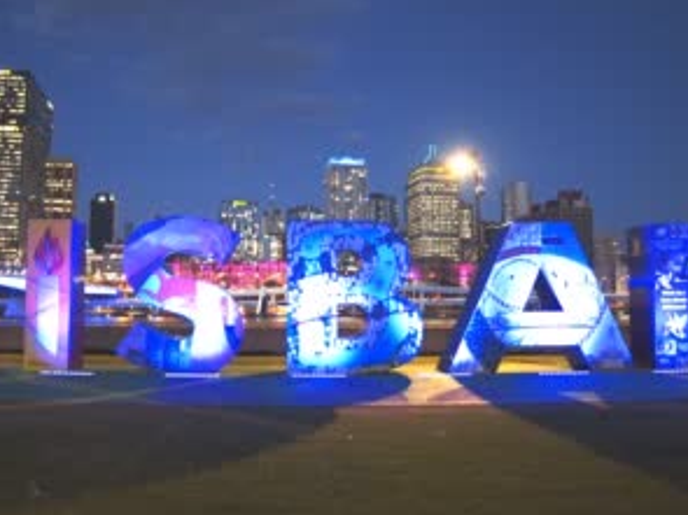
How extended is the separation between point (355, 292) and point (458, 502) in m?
8.68

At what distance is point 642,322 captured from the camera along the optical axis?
1504 cm

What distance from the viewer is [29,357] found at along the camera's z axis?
13.3 metres

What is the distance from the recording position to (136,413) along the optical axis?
27.6 feet

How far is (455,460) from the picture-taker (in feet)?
20.2

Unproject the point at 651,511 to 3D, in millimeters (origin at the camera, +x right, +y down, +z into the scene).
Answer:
(2235, 1871, 4652)

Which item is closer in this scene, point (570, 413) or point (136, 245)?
point (570, 413)

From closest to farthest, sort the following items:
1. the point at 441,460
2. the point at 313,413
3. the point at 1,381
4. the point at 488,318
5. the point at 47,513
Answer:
1. the point at 47,513
2. the point at 441,460
3. the point at 313,413
4. the point at 1,381
5. the point at 488,318

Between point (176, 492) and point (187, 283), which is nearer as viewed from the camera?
point (176, 492)

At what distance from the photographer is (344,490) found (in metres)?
5.03

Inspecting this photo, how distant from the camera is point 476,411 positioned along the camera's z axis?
920 centimetres

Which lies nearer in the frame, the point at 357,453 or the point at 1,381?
the point at 357,453

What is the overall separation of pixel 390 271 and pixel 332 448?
7.31 metres

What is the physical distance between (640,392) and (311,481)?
8.05 m

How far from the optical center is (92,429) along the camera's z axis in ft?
23.6

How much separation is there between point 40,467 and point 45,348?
8.70 meters

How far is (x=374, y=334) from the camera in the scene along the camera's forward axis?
44.0 ft

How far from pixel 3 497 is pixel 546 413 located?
7118 millimetres

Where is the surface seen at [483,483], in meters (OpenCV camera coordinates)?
(1.18, 1.95, 5.35)

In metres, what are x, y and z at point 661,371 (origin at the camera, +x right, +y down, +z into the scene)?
(7.05, 2.59, 14.30)

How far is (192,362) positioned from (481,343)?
6494 mm

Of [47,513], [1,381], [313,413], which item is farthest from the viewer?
[1,381]

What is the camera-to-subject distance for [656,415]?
886 cm
